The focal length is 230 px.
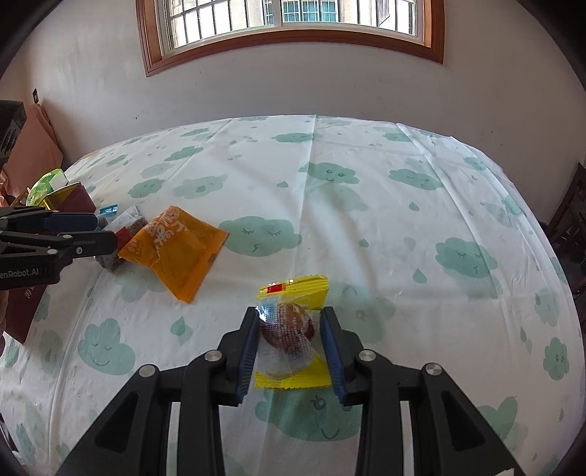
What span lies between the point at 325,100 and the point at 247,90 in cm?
37.9

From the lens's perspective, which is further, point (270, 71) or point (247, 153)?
point (270, 71)

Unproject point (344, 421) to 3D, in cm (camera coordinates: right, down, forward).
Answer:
(2.8, 8.6, 8.9)

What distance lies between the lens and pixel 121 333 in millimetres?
122

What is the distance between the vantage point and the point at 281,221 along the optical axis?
186 mm

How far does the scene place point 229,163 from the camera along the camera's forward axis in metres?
0.264

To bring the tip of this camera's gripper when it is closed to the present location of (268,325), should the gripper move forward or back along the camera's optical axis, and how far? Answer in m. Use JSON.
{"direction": "back", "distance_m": 0.027}

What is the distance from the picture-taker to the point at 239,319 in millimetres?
131

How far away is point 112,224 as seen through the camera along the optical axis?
0.529ft

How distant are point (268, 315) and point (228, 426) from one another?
2.62 inches

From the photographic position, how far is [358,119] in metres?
0.379

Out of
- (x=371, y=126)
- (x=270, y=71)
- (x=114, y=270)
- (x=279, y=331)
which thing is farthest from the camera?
(x=270, y=71)

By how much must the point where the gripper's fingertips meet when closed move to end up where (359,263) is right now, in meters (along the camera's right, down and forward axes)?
(0.049, -0.030, 0.024)

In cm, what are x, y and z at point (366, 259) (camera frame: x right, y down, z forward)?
(5.6, 0.4, 15.5)

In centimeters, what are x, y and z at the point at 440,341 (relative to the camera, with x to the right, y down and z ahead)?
(9.6, 5.5, 11.0)

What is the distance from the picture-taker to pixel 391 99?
2.545 feet

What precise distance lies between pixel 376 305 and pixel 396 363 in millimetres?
40

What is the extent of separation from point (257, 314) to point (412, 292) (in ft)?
0.339

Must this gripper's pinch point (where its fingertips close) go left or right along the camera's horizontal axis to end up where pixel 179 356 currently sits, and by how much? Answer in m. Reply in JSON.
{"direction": "left", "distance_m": 0.067}

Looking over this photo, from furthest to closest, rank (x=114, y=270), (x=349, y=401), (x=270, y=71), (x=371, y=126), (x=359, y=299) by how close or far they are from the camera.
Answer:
(x=270, y=71) → (x=371, y=126) → (x=114, y=270) → (x=359, y=299) → (x=349, y=401)

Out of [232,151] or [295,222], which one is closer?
[295,222]

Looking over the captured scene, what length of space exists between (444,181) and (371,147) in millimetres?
116

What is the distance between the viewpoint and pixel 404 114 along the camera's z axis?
80.8 cm

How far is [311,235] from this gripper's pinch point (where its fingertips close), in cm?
6.9

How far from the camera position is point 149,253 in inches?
5.28

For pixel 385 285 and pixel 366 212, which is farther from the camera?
pixel 366 212

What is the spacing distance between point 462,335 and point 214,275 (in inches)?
6.99
